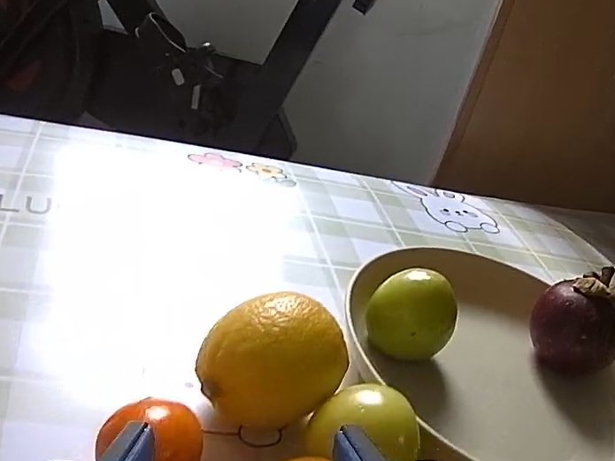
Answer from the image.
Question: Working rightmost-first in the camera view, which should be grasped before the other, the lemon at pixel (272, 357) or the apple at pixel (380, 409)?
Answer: The apple.

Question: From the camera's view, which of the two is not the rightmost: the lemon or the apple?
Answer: The lemon.

